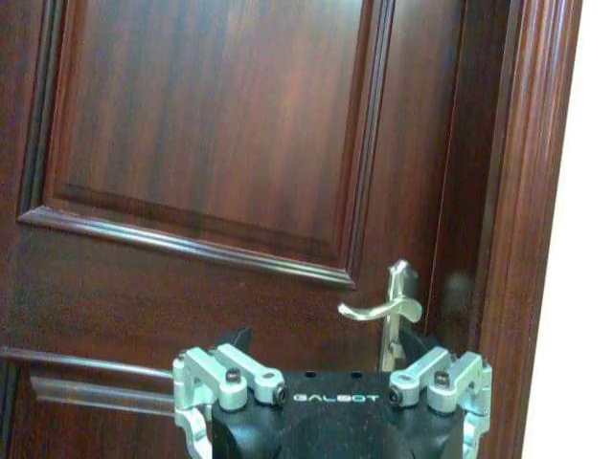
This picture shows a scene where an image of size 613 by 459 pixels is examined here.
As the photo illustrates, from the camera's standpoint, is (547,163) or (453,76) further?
(453,76)

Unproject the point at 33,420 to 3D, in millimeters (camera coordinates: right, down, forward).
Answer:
(-339, 170, 375)

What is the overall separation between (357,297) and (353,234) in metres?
0.07

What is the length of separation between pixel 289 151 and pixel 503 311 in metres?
0.30

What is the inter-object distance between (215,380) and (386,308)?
308mm

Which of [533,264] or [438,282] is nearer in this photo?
[533,264]

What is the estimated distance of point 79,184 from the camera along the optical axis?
384mm

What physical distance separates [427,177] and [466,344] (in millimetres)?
182

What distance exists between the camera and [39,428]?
377 millimetres

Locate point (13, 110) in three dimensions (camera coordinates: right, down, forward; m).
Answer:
(-0.354, -0.110, 0.366)

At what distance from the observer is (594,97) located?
1.293ft

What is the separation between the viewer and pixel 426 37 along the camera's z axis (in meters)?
0.45

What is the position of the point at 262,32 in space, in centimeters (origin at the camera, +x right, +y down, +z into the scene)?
(-6.7, -20.3, 41.8)

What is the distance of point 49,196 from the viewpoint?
0.38 metres

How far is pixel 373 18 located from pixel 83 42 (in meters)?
0.38

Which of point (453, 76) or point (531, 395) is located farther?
point (453, 76)

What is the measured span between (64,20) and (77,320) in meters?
0.28

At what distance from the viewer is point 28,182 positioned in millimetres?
371

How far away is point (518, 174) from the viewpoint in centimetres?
36.3

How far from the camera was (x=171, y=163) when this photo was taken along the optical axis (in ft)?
1.32

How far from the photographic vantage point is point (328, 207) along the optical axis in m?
0.44
